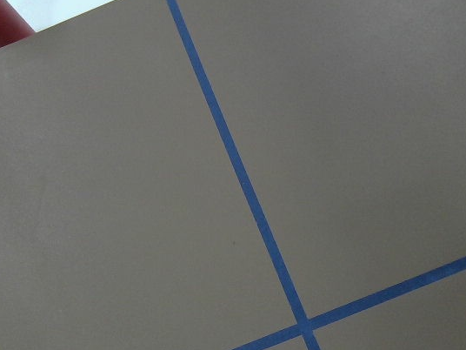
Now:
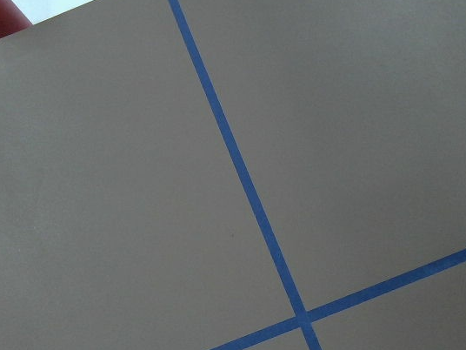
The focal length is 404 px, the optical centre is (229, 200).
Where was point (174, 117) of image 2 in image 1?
[175, 124]
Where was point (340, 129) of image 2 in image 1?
[341, 136]
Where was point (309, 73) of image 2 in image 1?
[310, 80]
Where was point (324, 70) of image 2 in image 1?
[325, 77]
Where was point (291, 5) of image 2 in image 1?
[292, 12]
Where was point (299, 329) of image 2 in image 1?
[301, 337]
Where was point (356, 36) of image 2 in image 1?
[356, 42]
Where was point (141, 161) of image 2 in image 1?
[143, 169]
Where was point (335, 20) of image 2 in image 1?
[335, 27]
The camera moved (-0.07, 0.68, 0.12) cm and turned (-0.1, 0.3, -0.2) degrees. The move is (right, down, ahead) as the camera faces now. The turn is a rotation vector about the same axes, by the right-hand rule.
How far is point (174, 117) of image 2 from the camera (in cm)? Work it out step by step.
Same point in image 1: (175, 124)
Lens distortion: small
With the camera's turn undone = (175, 124) rotated by (0.1, -0.3, 0.2) degrees = (173, 123)
Shift in y = 123 - 117 = 6 px, too small to triangulate
Depth by eye ≈ 41.9 cm
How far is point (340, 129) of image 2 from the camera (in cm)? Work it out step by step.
Same point in image 1: (341, 136)
Lens distortion: small
With the camera's turn undone = (341, 136) rotated by (0.1, -0.3, 0.2) degrees = (339, 136)
Shift in y = 136 - 129 = 7 px, too small to triangulate
Depth by eye ≈ 39.8 cm
